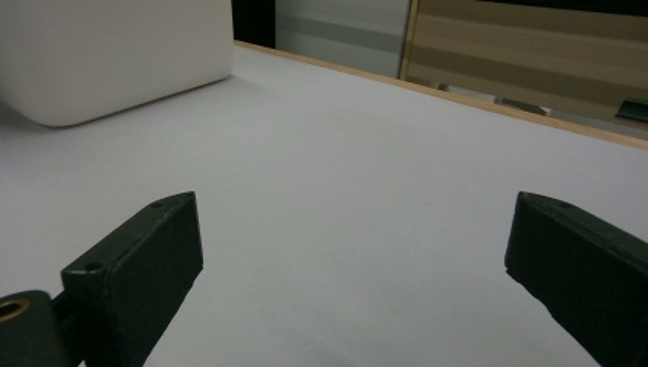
Could you estimate how far point (233, 236) is from the camera? Report lengths in inches. A rough figure will do. Use a full sentence.
Point (233, 236) appears at a camera distance of 8 inches.
From point (372, 219), how far is point (398, 306)? Report lengths in inches. A rough figure will do. Use a full sentence.
Point (372, 219) and point (398, 306) are 3 inches apart.
Is point (274, 16) more in the foreground than point (398, 306)?
No.
What depth does the camera see point (433, 302) at? Report lengths in inches. A rough figure will do. Use a full sentence.
Judging by eye, point (433, 302) is 7 inches from the camera.
I want to know how far point (595, 315) is from the camera. Report lengths in inches. A rough figure will do. Use a full sentence.
The camera sees point (595, 315) at a depth of 3 inches.
